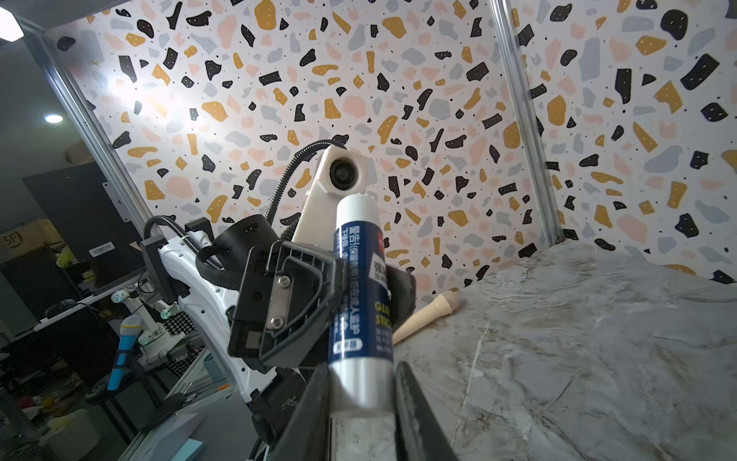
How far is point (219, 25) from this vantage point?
64.3 cm

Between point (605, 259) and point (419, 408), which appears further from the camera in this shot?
point (605, 259)

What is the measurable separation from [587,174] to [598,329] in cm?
35.4

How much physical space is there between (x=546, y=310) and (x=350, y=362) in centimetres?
59.2

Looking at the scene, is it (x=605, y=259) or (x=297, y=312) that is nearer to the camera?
(x=297, y=312)

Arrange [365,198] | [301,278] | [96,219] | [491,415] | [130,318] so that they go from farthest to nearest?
[130,318] → [96,219] → [491,415] → [301,278] → [365,198]

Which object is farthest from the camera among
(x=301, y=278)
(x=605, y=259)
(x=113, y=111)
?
(x=113, y=111)

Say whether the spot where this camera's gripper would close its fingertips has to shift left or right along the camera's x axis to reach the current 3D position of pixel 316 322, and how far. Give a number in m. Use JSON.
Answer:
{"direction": "left", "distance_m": 0.018}

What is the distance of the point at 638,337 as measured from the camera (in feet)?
1.344

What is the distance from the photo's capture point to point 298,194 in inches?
28.24

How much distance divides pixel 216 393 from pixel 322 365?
848 mm

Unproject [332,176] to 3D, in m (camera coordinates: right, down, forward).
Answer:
(-0.022, -0.034, 0.185)

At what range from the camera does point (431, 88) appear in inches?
27.60

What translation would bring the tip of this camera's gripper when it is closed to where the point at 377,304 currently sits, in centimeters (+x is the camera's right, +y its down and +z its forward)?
(0.7, -2.2, 0.7)

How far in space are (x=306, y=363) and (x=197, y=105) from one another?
29.18 inches

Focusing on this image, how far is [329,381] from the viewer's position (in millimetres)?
85

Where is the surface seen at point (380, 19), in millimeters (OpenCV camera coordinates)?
(47, -503, 670)

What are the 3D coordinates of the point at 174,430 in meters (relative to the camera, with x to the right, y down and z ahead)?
(-0.449, 0.453, 0.619)

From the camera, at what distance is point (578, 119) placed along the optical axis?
23.18 inches

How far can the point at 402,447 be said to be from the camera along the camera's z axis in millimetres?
77

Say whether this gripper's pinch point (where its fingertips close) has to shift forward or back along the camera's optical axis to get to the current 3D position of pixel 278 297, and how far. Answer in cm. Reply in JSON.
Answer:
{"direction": "forward", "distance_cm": 5.7}

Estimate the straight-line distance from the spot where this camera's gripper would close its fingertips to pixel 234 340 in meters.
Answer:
0.097

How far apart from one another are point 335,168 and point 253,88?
2.059 ft

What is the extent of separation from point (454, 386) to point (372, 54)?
0.738m

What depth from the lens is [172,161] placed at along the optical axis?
67.6 cm

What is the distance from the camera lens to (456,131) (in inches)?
28.43

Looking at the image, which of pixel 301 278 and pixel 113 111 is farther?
pixel 113 111
